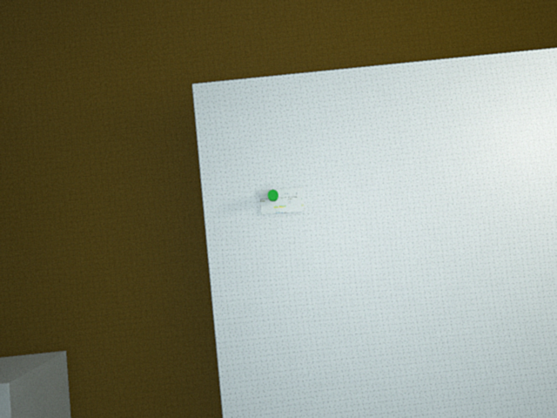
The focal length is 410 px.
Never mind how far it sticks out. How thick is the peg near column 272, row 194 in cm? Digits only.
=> 3
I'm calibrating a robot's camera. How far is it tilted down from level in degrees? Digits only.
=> 87
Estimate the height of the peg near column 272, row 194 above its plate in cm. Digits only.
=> 5
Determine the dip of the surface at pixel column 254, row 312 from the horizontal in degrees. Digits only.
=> 0
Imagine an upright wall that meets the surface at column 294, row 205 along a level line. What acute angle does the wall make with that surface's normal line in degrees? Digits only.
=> 1
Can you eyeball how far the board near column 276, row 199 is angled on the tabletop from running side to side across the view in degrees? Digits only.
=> 4
